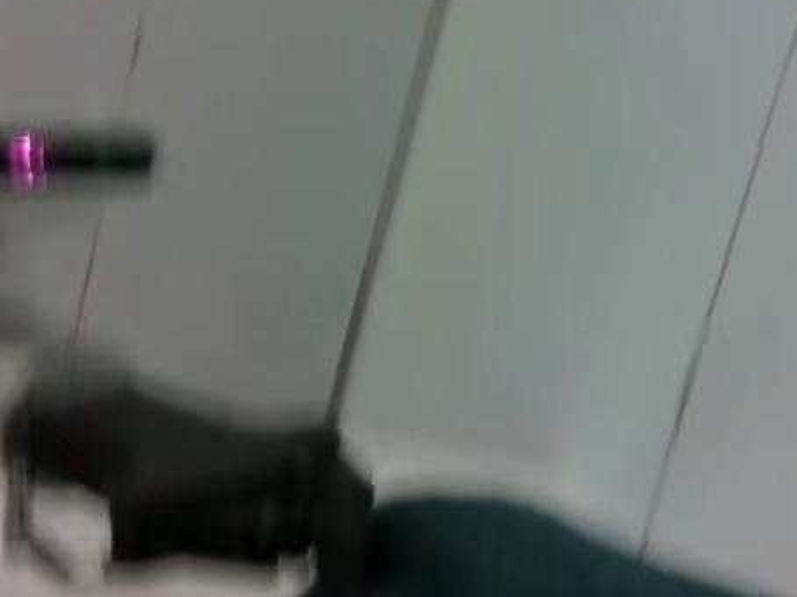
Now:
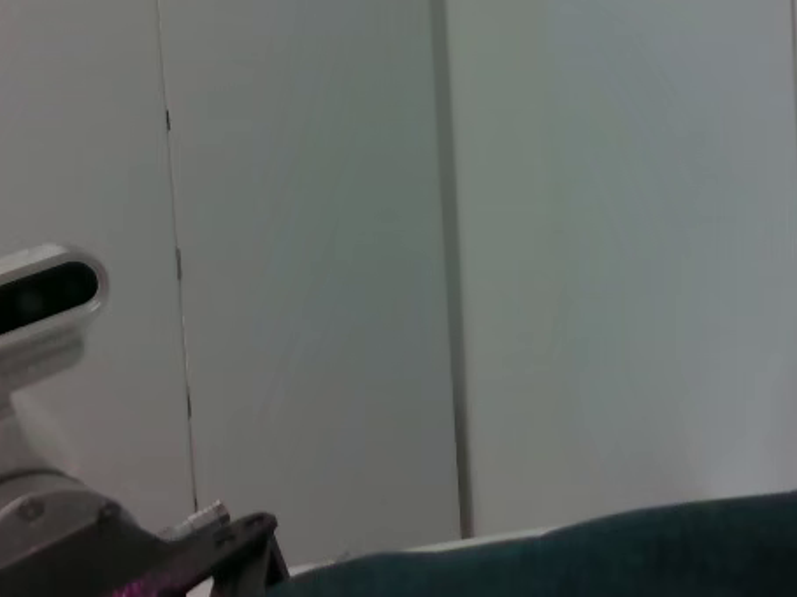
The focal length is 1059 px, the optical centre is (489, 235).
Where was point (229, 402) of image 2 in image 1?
[144, 188]
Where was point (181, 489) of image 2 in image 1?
[74, 253]
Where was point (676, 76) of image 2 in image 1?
[670, 46]
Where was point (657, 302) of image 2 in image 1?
[577, 247]
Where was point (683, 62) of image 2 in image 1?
[681, 35]
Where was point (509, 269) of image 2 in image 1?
[453, 157]
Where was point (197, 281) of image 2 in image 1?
[148, 61]
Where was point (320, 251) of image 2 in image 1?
[277, 73]
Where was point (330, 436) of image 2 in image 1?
[233, 250]
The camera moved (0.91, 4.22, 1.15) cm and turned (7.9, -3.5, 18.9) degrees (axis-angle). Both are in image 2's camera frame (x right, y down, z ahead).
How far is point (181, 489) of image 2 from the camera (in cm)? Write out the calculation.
In image 1: (74, 253)
Lens distortion: small
With the camera's turn undone = (74, 253) rotated by (-7.9, 3.5, -18.9) degrees = (190, 520)
Shift in y = 520 - 489 = 31 px
Pixels from centre = 520 - 235 = 285 px
Depth = (focal length · move down - pixels from centre · move ahead) / shift = (1059 · 4.22 - 285 · 1.15) / 31 = (4468.98 - 327.75) / 31 = 4141.23 / 31 = 133.6 cm
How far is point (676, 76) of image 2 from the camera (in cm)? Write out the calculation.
In image 1: (670, 46)
Lens distortion: small
With the camera's turn undone = (670, 46) rotated by (-7.9, 3.5, -18.9) degrees = (685, 132)
Shift in y = 132 - 76 = 56 px
Pixels from centre = 132 - 235 = -103 px
Depth = (focal length · move down - pixels from centre · move ahead) / shift = (1059 · 4.22 - (-103) · 1.15) / 56 = (4468.98 - (-118.45)) / 56 = 4587.43 / 56 = 81.9 cm
